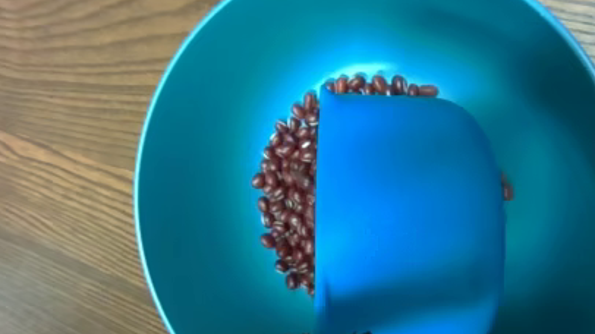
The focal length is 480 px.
Estimate how far from the lens the point at column 235, row 177 is. (Unit: inches) Leave out the unit.
=> 8.8
How far back from the lens is the point at column 562, row 154 in inches? Leave out the unit.
=> 6.3
Which of the point at column 254, row 52 and the point at column 31, row 260 is the camera farther from?
=> point at column 31, row 260
